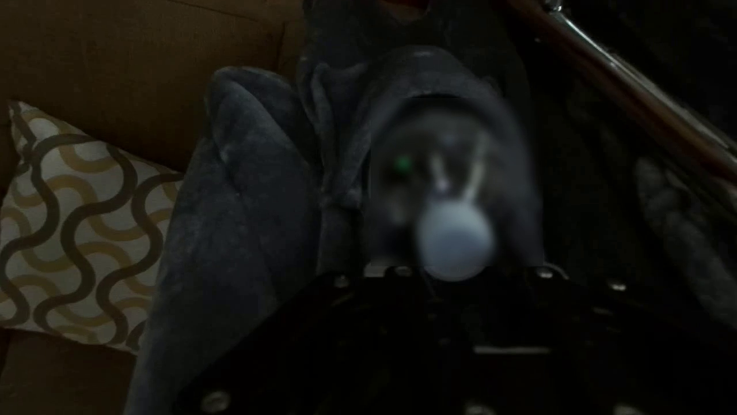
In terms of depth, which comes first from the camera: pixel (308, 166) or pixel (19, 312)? Pixel (308, 166).
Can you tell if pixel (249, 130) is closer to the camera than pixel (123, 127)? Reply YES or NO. YES.
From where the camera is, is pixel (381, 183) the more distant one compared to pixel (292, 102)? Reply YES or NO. NO.
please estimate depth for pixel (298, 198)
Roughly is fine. 22 cm.
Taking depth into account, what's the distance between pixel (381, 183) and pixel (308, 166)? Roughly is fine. 7 cm.
